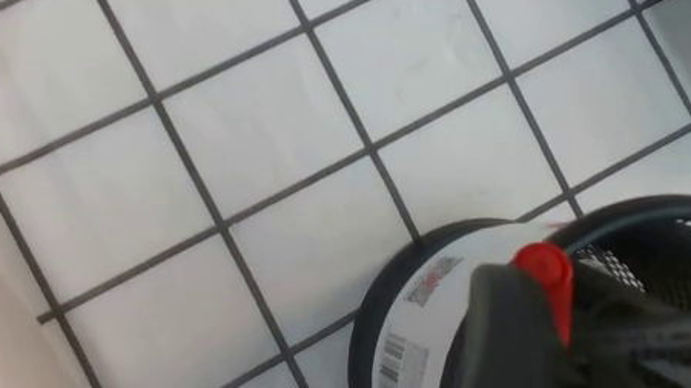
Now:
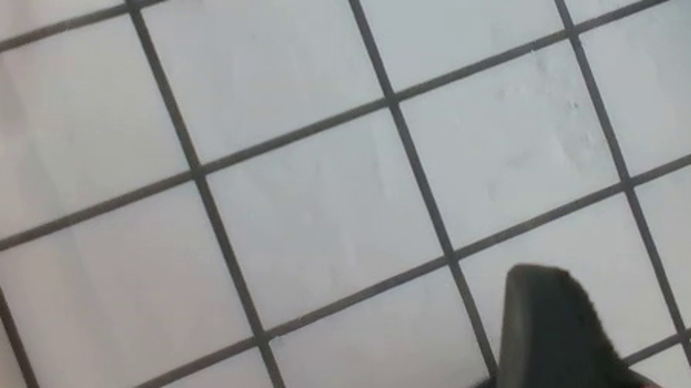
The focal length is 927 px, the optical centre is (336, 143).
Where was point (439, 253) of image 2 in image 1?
[361, 146]
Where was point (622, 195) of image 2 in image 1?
[505, 85]
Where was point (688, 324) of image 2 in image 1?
[572, 184]
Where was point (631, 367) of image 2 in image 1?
[528, 223]
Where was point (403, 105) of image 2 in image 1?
[317, 30]
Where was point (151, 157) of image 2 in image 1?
[114, 90]
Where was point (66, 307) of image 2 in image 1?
[60, 215]
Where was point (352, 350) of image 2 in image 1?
[297, 229]
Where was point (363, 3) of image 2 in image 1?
out of view
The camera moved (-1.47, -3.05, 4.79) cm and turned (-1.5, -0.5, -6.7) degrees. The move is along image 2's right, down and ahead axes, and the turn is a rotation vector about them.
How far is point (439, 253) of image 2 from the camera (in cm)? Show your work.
Match in image 1: (361, 146)
Lens distortion: small
With the camera's turn undone = (361, 146) rotated by (1.5, 0.5, 6.7) degrees = (370, 125)
Shift in y = 125 - 253 = -128 px
Pixels from centre = 125 - 143 = -18 px
Depth = (focal length × move down - pixels from centre × move ahead) / shift = (927 × (-3.05) - (-18) × 4.79) / (-128) = (-2827.35 - (-86.22)) / (-128) = -2741.13 / (-128) = 21.4 cm
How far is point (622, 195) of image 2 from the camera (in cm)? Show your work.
Match in image 1: (505, 85)
Lens distortion: small
With the camera's turn undone = (505, 85) rotated by (1.5, 0.5, 6.7) degrees = (521, 81)
Shift in y = 81 - 195 = -114 px
Pixels from centre = 81 - 143 = -62 px
Depth = (focal length × move down - pixels from centre × move ahead) / shift = (927 × (-3.05) - (-62) × 4.79) / (-114) = (-2827.35 - (-296.98)) / (-114) = -2530.37 / (-114) = 22.2 cm
